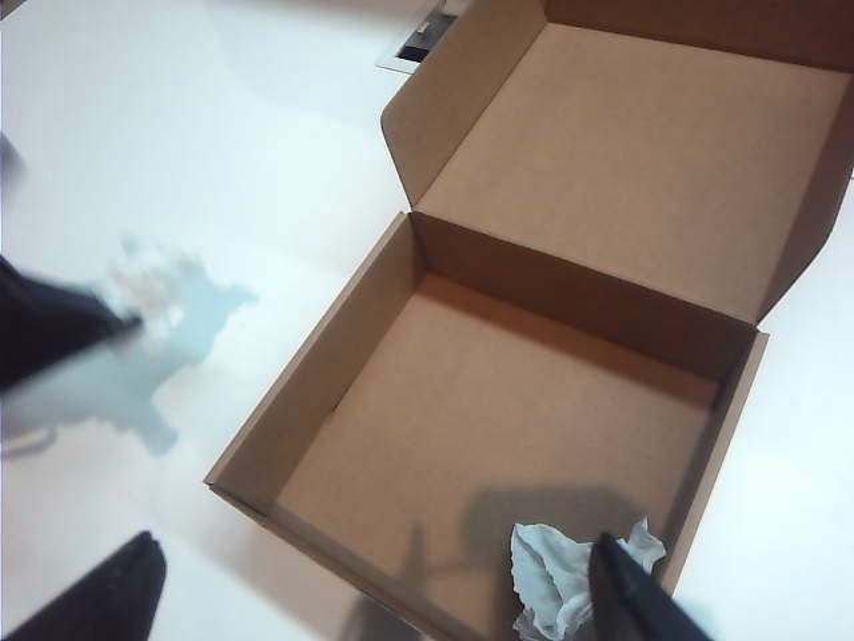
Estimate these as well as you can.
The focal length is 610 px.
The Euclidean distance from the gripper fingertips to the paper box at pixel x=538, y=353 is 0.272m.
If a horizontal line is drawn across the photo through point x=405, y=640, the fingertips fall above it.
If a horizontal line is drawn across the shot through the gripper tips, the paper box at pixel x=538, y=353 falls above it.
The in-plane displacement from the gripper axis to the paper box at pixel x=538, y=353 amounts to 0.065m right and 0.123m down.
